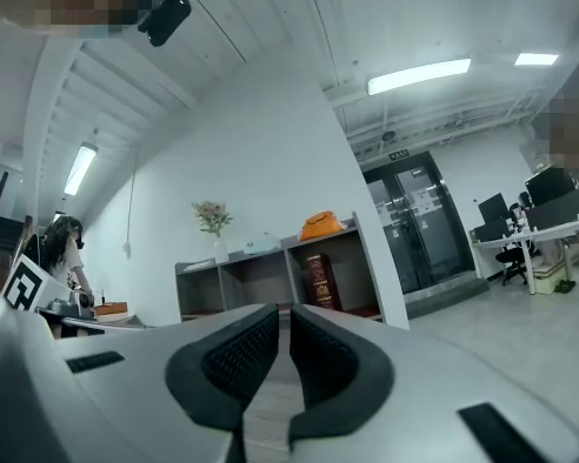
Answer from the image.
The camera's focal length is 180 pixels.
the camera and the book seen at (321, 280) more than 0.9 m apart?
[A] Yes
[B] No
B

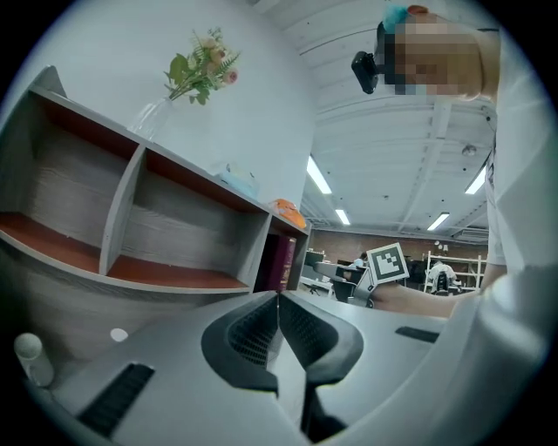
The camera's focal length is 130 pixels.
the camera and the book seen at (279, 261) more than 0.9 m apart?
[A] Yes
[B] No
B

